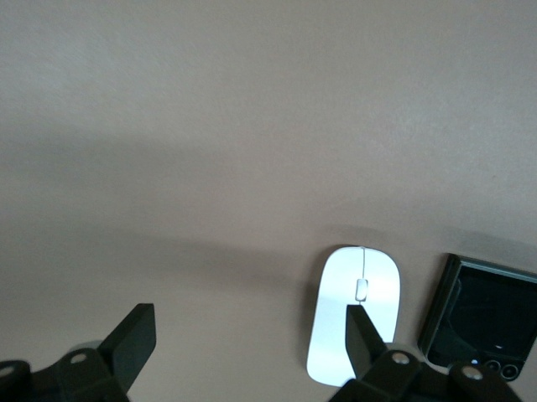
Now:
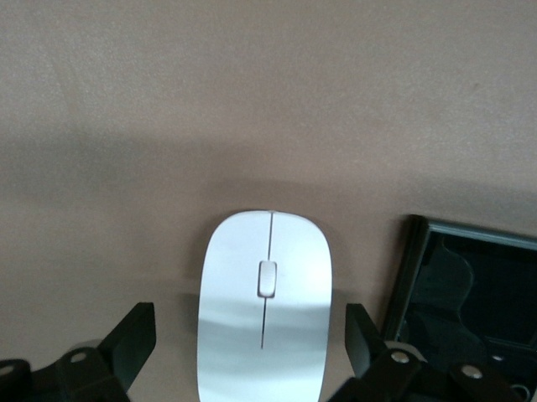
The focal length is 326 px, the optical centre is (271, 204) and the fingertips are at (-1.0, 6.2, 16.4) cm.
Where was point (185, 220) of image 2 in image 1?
[307, 249]
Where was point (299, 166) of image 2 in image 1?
[380, 219]
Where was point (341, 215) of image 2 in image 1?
[403, 251]
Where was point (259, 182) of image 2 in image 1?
[353, 227]
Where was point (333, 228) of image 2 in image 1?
[398, 259]
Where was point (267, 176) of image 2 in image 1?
[358, 224]
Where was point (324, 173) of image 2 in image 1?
[394, 224]
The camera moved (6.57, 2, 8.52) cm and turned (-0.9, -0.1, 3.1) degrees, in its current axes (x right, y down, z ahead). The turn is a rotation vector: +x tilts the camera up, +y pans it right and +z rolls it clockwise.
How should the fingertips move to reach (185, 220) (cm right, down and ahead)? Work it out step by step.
Same point in image 1: (307, 249)
Lens distortion: small
Without the rotation = (307, 249) rotated by (0.9, 0.1, -3.1) degrees = (310, 242)
Disparity in x = 310 - 185 = 125 px
Pixels from centre = 310 - 271 = 39 px
Depth = (focal length * move right - pixels from centre * move ahead) / disparity = (326 * 6.57 - 39 * 8.52) / 125 = (2141.82 - 332.28) / 125 = 1809.54 / 125 = 14.5 cm
Right of the camera = (x - centre x) * depth / focal length = (185 - 271) * 14.5 / 326 = -3.8 cm
Down from the camera = (y - centre y) * depth / focal length = (220 - 204) * 14.5 / 326 = 0.7 cm
From the fingertips = (right, down, depth) - fingertips = (-3.8, 0.7, 14.5) - (-1.0, 6.2, 16.4) = (-2.8, -5.5, -1.9) cm
Between the fingers? no
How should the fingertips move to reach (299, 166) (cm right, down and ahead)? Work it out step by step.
Same point in image 1: (380, 219)
Lens distortion: small
Without the rotation = (380, 219) rotated by (0.9, 0.1, -3.1) degrees = (381, 208)
Disparity in x = 381 - 299 = 82 px
Pixels from centre = 381 - 271 = 110 px
Depth = (focal length * move right - pixels from centre * move ahead) / disparity = (326 * 6.57 - 110 * 8.52) / 82 = (2141.82 - 937.2) / 82 = 1204.62 / 82 = 14.7 cm
Right of the camera = (x - centre x) * depth / focal length = (299 - 271) * 14.7 / 326 = 1.3 cm
Down from the camera = (y - centre y) * depth / focal length = (166 - 204) * 14.7 / 326 = -1.7 cm
From the fingertips = (right, down, depth) - fingertips = (1.3, -1.7, 14.7) - (-1.0, 6.2, 16.4) = (2.3, -7.9, -1.7) cm
Between the fingers? no
